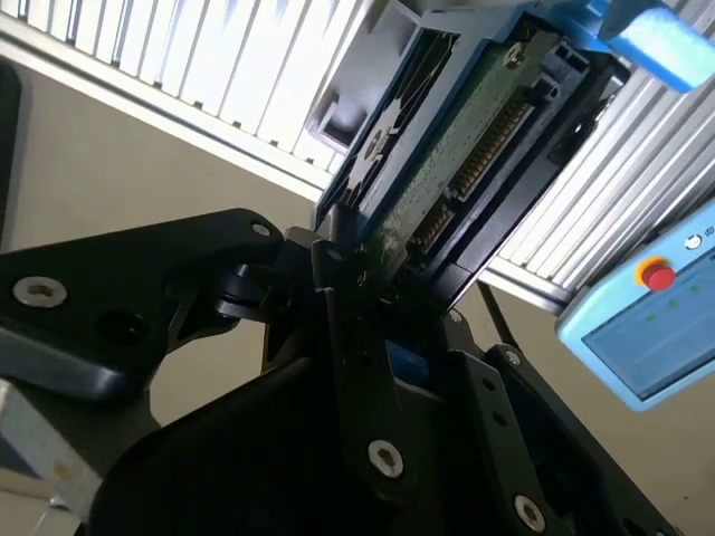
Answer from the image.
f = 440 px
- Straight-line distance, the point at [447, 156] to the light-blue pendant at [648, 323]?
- 53.0 cm
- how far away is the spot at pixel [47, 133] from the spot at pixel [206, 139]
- 112.1 cm
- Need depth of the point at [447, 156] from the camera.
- 11.5 cm
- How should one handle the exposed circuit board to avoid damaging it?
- Hold it gently by its edges.
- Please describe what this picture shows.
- A black robotic gripper is positioned at an electronic assembly with an exposed green circuit board, with ridged metallic surfaces behind it and a light-blue control device with a red button to the right.
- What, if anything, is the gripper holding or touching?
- The gripper appears to be in contact with the near end of an electronic assembly that has an exposed green circuit board.
